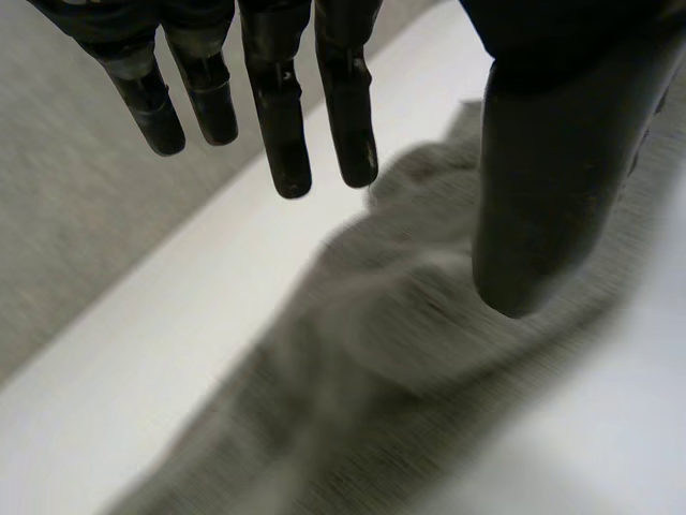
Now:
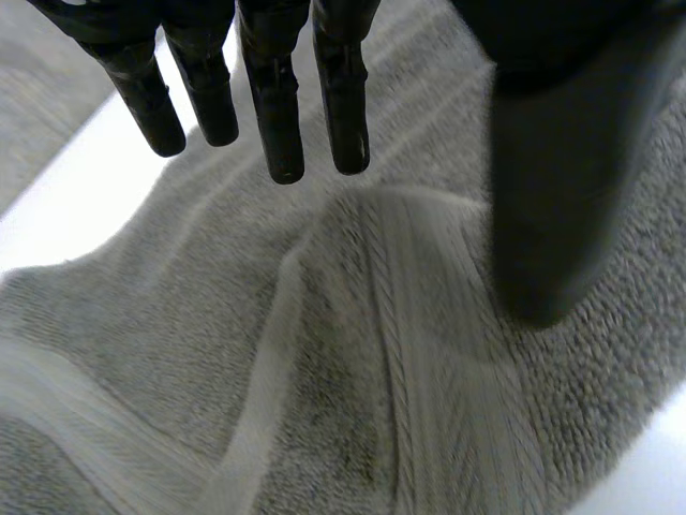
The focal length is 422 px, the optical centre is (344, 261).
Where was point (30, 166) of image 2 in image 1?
[179, 216]
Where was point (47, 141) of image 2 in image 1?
[196, 196]
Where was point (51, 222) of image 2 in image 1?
[188, 272]
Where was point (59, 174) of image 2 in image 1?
[200, 227]
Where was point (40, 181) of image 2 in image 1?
[184, 230]
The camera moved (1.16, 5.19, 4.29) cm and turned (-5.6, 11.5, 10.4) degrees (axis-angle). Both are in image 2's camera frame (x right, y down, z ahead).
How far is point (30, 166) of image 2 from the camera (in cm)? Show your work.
Same point in image 1: (179, 216)
Lens distortion: small
With the camera's turn undone = (179, 216) rotated by (5.6, -11.5, -10.4) degrees = (58, 209)
Shift in y = 209 − 166 = 43 px
Pixels from centre = 209 − 261 = -52 px
Depth = (focal length × move down − pixels from centre × move ahead) ÷ shift = (422 × 5.19 − (-52) × 4.29) ÷ 43 = (2190.18 − (-223.08)) ÷ 43 = 2413.26 ÷ 43 = 56.1 cm
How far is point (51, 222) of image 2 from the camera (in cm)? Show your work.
Same point in image 1: (188, 272)
Lens distortion: small
With the camera's turn undone = (188, 272) rotated by (5.6, -11.5, -10.4) degrees = (84, 269)
Shift in y = 269 − 222 = 47 px
Pixels from centre = 269 − 261 = 8 px
Depth = (focal length × move down − pixels from centre × move ahead) ÷ shift = (422 × 5.19 − 8 × 4.29) ÷ 47 = (2190.18 − 34.32) ÷ 47 = 2155.86 ÷ 47 = 45.9 cm
